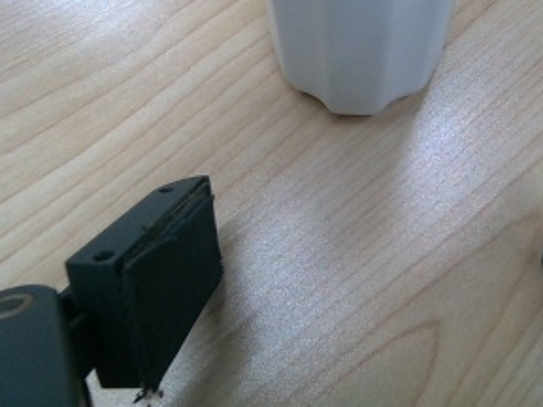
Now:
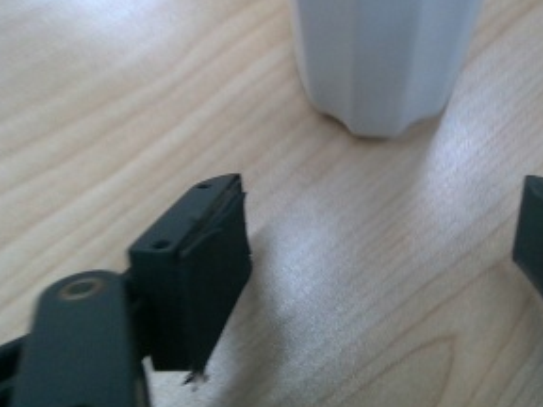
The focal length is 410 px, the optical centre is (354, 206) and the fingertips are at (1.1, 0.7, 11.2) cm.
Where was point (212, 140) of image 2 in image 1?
[182, 120]
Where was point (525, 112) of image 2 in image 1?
[512, 88]
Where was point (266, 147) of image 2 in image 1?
[240, 128]
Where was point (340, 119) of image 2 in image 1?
[318, 98]
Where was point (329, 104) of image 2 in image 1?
[306, 86]
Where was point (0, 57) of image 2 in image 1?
out of view
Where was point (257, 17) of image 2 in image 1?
out of view
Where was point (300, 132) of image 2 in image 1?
[277, 112]
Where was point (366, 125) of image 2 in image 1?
[345, 105]
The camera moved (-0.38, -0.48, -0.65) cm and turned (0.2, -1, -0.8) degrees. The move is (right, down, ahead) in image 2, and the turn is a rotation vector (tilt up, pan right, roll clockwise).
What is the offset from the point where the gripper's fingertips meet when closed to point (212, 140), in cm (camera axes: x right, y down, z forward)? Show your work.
Match in image 1: (182, 120)
Lens distortion: small
Corrected for the turn = (182, 120) rotated by (-0.2, 1, 0.8) degrees = (192, 120)
Shift in x = 192 − 212 = -20 px
Pixels from centre = 192 − 354 = -162 px
Depth = (focal length × move right − pixels from centre × move ahead) / shift = (410 × (-0.38) − (-162) × (-0.65)) / (-20) = (-155.8 − 105.3) / (-20) = -261.1 / (-20) = 13.1 cm
Right of the camera = (x − centre x) × depth / focal length = (212 − 354) × 13.1 / 410 = -4.5 cm
Down from the camera = (y − centre y) × depth / focal length = (140 − 206) × 13.1 / 410 = -2.1 cm
From the fingertips = (right, down, depth) − fingertips = (-4.5, -2.1, 13.1) − (1.1, 0.7, 11.2) = (-5.6, -2.8, 1.9) cm
Would the fingertips close on that exact spot? no
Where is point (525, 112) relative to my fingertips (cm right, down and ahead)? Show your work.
Match in image 1: (512, 88)
Lens distortion: small
Corrected for the turn = (512, 88) rotated by (-0.2, 1, 0.8) degrees = (522, 91)
Shift in y = 91 − 112 = -21 px
Pixels from centre = 91 − 206 = -115 px
Depth = (focal length × move down − pixels from centre × move ahead) / shift = (410 × (-0.48) − (-115) × (-0.65)) / (-21) = (-196.8 − 74.75) / (-21) = -271.55 / (-21) = 12.9 cm
Right of the camera = (x − centre x) × depth / focal length = (525 − 354) × 12.9 / 410 = 5.4 cm
Down from the camera = (y − centre y) × depth / focal length = (112 − 206) × 12.9 / 410 = -3.0 cm
From the fingertips = (right, down, depth) − fingertips = (5.4, -3.0, 12.9) − (1.1, 0.7, 11.2) = (4.3, -3.7, 1.7) cm
Would the fingertips close on that exact spot? no
